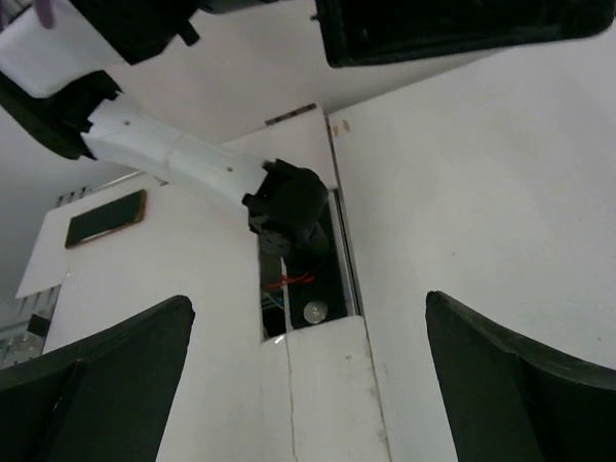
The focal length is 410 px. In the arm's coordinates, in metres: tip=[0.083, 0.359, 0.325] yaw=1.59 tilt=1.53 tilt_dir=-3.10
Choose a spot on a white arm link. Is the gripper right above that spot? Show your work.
White arm link: at (167, 154)
Spot straight below the gripper: (421, 454)
Offset right in the picture ≈ -0.193 m
Offset up in the picture ≈ 0.258 m
Picture right, in the arm's axes = (cos(yaw), sin(yaw)) = (cos(1.59), sin(1.59)) = (-0.019, 1.000)
Picture up, in the arm's axes = (-sin(yaw), cos(yaw)) = (-1.000, -0.019)
Move = offset right × picture right + offset up × picture up = -0.193 × (-0.019, 1.000) + 0.258 × (-1.000, -0.019) = (-0.254, -0.198) m
Target = tip + move = (0.083, 0.359) + (-0.254, -0.198) = (-0.171, 0.161) m
Length of the move = √((-0.254)² + (-0.198)²) = 0.322 m
Lined up (within 0.02 m)? 0.322 ≥ 0.02, so no
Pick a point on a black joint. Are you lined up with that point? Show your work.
Black joint: at (291, 210)
Spot straight below the gripper: (421, 454)
Offset right in the picture ≈ -0.083 m
Offset up in the picture ≈ 0.210 m
Picture right, in the arm's axes = (cos(yaw), sin(yaw)) = (cos(1.59), sin(1.59)) = (-0.019, 1.000)
Picture up, in the arm's axes = (-sin(yaw), cos(yaw)) = (-1.000, -0.019)
Move = offset right × picture right + offset up × picture up = -0.083 × (-0.019, 1.000) + 0.210 × (-1.000, -0.019) = (-0.208, -0.087) m
Target = tip + move = (0.083, 0.359) + (-0.208, -0.087) = (-0.125, 0.272) m
Length of the move = √((-0.208)² + (-0.087)²) = 0.225 m
Lined up (within 0.02 m)? 0.225 ≥ 0.02, so no
